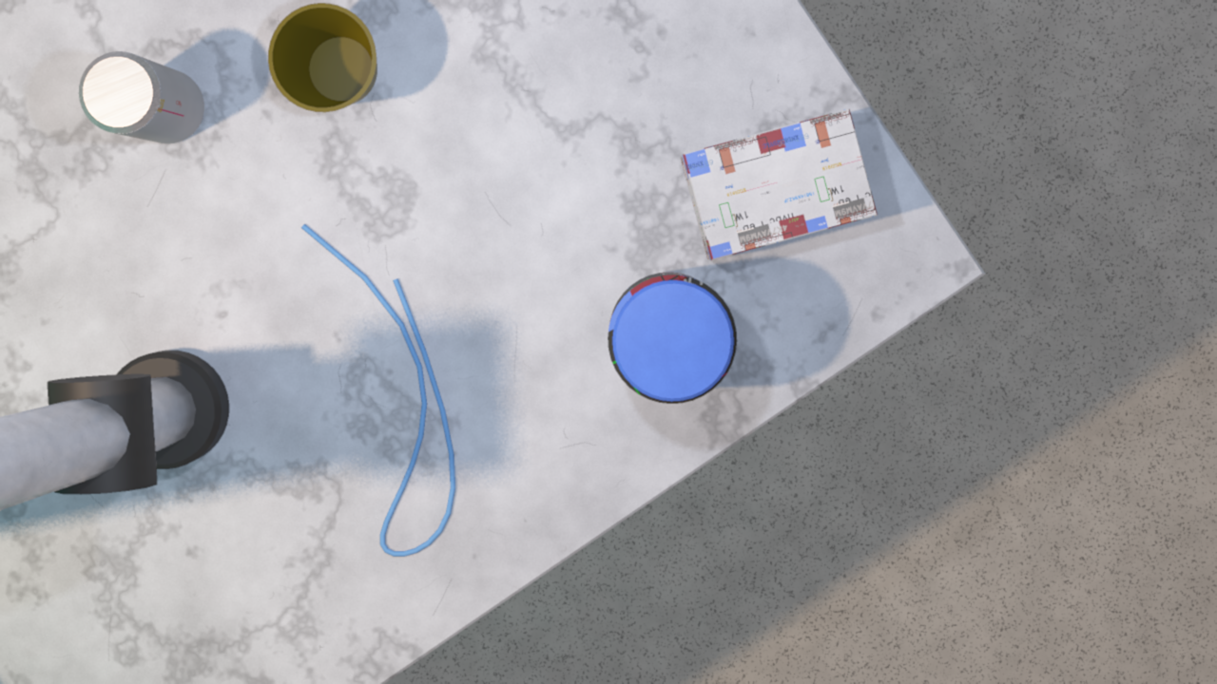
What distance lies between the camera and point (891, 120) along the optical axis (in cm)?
222.7

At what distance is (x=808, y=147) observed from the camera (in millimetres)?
1255

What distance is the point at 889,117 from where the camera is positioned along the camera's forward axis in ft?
7.306

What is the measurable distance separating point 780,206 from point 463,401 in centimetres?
27.0

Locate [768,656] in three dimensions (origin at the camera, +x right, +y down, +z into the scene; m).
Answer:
(0.196, 0.386, 2.264)

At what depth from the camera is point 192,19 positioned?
4.337ft

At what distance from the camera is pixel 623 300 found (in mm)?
1213

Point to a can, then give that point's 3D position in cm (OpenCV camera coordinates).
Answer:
(141, 98), at (-30.1, -15.7, 119.2)

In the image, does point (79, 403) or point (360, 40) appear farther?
point (360, 40)

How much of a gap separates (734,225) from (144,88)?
39.9 centimetres

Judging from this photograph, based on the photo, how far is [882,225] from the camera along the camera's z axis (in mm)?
1326

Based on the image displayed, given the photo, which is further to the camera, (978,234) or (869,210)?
(978,234)

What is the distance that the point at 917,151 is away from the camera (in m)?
2.229

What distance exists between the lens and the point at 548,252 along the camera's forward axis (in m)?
1.329

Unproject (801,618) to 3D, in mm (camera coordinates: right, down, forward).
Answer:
(235, 339, 2261)

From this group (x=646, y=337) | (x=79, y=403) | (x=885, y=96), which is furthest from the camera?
(x=885, y=96)

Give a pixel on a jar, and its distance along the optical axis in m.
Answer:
[671, 337], 1.196 m

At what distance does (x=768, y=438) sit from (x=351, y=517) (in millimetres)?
986

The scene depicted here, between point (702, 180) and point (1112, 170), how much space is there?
1.117m
